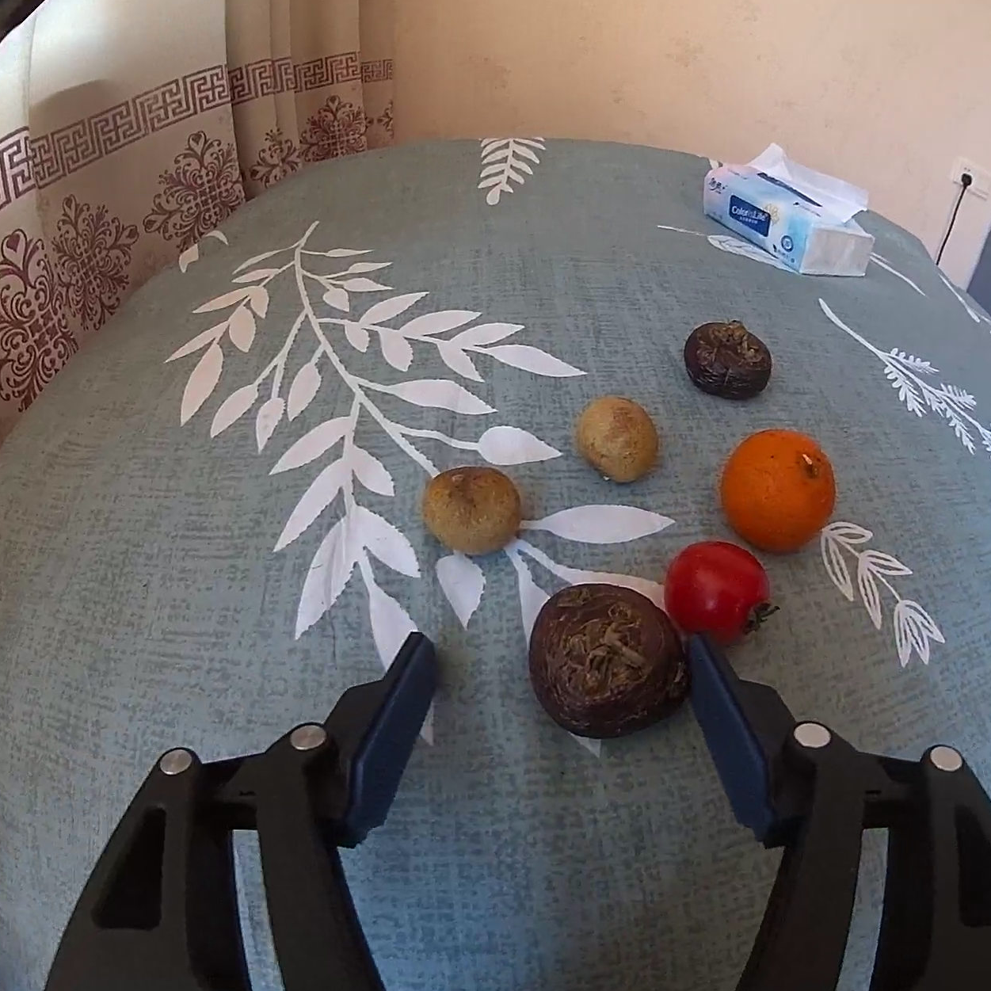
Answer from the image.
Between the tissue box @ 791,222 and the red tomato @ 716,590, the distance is 30 centimetres.
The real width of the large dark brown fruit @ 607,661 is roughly 4 centimetres.
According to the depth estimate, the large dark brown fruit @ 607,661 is 10 centimetres from the camera.
